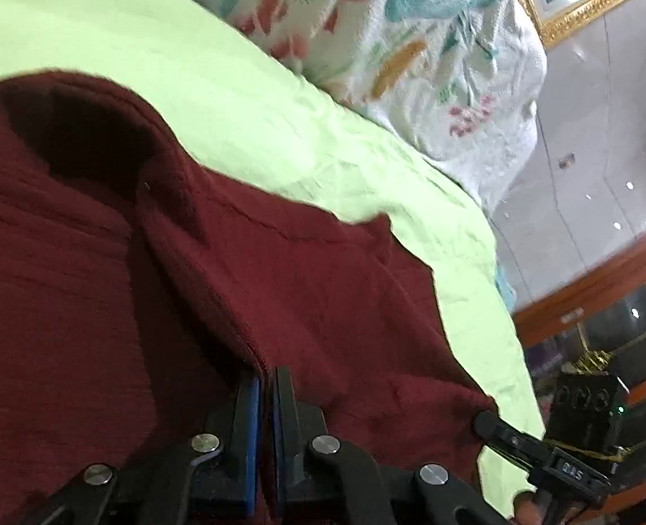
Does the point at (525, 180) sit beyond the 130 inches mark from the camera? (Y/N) N
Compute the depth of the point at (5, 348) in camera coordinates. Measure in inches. 3.2 inches
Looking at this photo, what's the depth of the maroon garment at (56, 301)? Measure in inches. 4.2 inches
